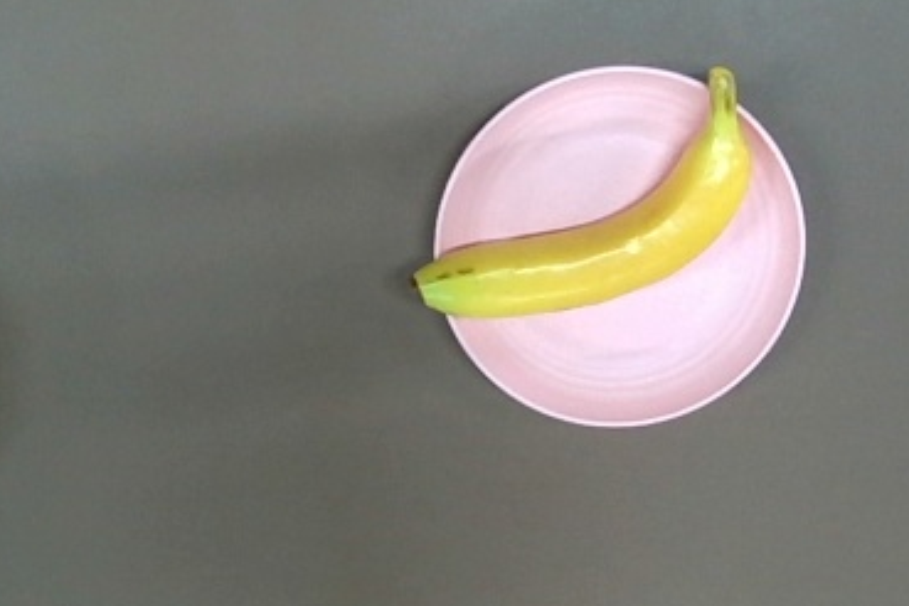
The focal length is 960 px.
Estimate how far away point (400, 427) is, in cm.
57.0
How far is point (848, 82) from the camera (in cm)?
50.8
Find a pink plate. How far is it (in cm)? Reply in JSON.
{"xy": [580, 146], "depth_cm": 51.6}
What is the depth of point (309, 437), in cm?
57.3
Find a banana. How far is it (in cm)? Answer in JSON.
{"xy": [597, 259], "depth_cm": 48.4}
